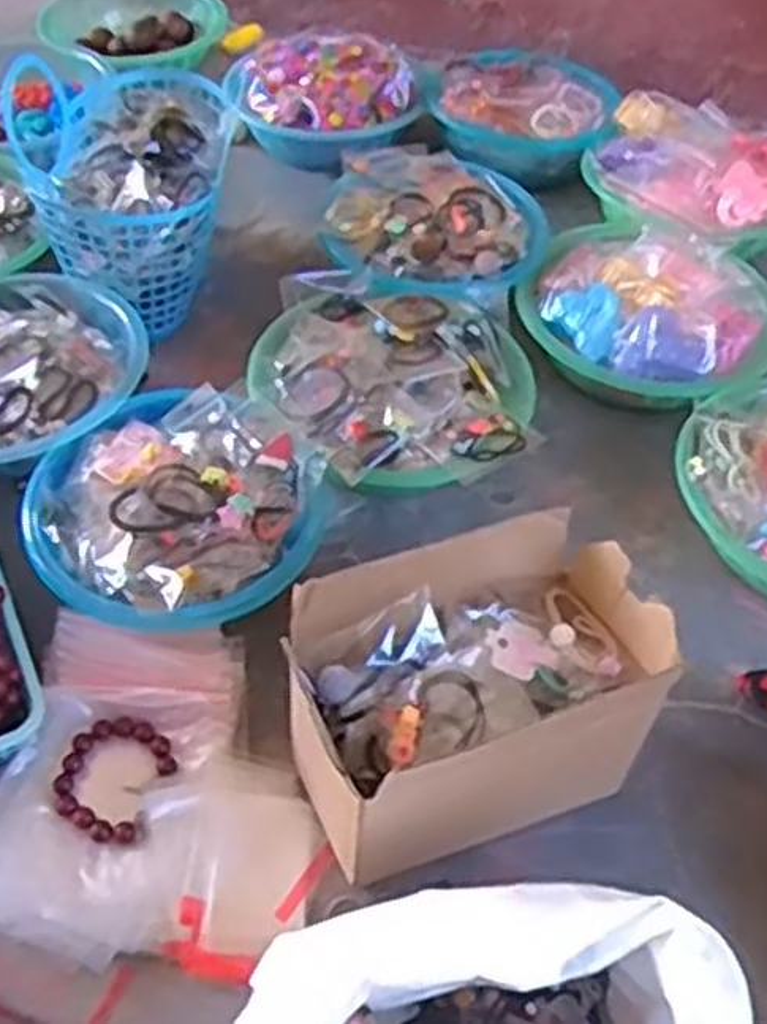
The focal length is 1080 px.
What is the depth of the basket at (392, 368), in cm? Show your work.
Edge pixels: (245, 381), (535, 381)
Physical size ≈ 25.0 cm
Apparent size = 535 - 245 = 290 px
Distance from the camera = focal length · physical size / apparent size = 1080 · 25.0 / 290 = 93.1 cm
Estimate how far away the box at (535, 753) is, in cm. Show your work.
Edge pixels: (292, 753), (671, 615)
Physical size ≈ 25.5 cm
Apparent size = √((671 - 292)² + (753 - 615)²) = 403 px
Distance from the camera = focal length · physical size / apparent size = 1080 · 25.5 / 403 = 68.3 cm
